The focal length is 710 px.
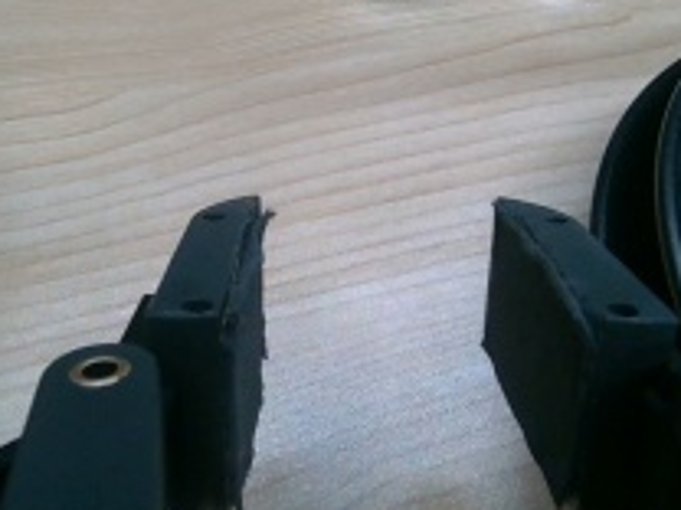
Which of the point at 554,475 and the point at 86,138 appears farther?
the point at 86,138

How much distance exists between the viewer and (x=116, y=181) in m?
0.16

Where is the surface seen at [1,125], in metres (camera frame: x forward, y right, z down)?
(0.171, -0.084, -0.032)

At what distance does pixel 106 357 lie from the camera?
7.0cm

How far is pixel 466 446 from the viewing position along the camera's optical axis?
12.7 cm

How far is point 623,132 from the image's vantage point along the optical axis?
5.52 inches

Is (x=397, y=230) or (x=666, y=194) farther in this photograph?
(x=397, y=230)

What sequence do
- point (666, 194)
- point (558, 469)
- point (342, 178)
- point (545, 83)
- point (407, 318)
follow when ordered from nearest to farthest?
point (558, 469) < point (666, 194) < point (407, 318) < point (342, 178) < point (545, 83)

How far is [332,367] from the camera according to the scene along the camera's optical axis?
0.443 ft

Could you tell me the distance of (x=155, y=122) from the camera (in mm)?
175

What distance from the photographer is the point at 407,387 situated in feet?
0.44

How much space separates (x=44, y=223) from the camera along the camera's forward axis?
0.15 meters

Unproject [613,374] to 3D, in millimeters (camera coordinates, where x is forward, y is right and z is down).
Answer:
(74, 28, 12)

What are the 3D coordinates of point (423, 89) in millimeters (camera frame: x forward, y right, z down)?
(190, 22, -45)

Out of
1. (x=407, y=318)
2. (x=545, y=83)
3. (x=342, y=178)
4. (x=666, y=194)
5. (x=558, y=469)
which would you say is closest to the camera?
(x=558, y=469)

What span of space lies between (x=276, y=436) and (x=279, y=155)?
72 mm

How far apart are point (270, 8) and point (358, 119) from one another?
0.186 feet

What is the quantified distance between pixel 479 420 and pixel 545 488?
0.01m

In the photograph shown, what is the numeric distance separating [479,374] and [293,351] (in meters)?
0.04

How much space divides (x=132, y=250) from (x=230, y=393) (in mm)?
83

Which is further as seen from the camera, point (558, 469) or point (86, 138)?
point (86, 138)

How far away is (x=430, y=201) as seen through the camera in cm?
16.4

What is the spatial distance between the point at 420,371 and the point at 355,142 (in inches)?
2.54
